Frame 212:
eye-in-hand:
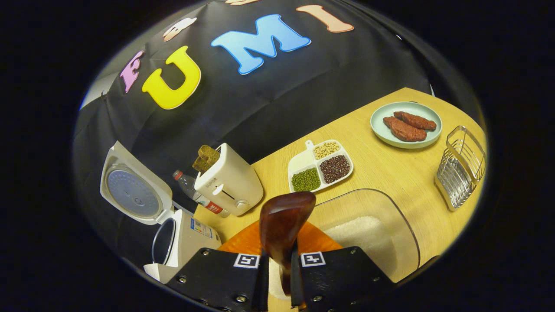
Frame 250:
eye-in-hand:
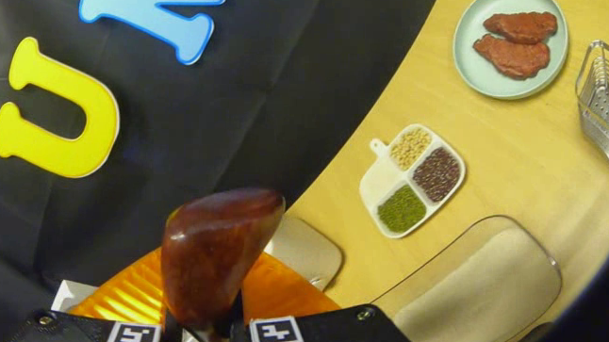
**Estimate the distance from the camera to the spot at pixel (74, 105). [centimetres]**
~49.5 cm.

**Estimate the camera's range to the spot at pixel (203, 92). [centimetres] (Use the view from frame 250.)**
~57.2 cm.

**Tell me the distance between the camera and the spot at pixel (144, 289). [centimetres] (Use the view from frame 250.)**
~9.3 cm.

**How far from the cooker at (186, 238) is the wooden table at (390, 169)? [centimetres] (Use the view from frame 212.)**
~42.3 cm.

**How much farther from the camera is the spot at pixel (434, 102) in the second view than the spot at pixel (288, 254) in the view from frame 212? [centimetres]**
39.8 cm.

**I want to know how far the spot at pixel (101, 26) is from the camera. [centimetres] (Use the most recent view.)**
~43.5 cm.

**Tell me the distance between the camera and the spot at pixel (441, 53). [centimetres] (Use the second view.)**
~48.2 cm.

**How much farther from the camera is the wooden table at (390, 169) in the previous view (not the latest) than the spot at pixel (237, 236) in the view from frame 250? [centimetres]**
13.9 cm.

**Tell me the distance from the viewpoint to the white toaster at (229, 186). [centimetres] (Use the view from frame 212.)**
~28.8 cm.

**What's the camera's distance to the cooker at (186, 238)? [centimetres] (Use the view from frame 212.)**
~17.9 cm.

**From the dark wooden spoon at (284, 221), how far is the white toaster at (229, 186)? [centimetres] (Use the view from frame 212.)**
~24.8 cm.

